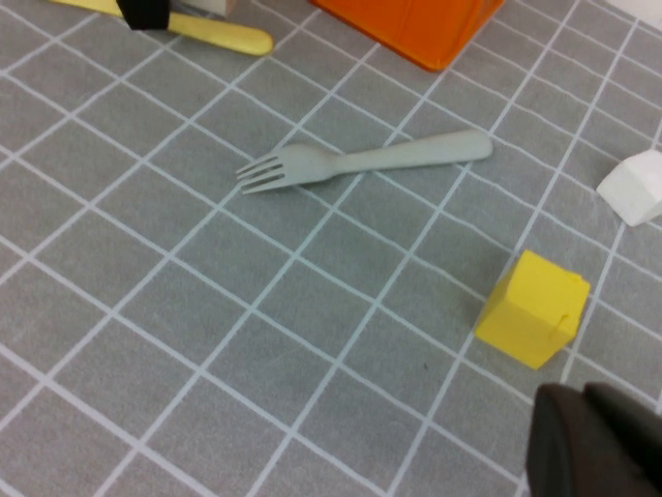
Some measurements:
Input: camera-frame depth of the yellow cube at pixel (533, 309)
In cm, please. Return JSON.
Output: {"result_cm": 28.4}
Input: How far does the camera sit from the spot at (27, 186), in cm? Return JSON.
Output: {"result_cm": 30.8}
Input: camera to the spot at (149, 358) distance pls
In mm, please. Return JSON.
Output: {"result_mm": 274}
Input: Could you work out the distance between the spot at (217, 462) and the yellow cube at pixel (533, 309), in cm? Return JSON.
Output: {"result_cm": 15.3}
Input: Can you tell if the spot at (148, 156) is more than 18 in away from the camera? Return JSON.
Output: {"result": false}
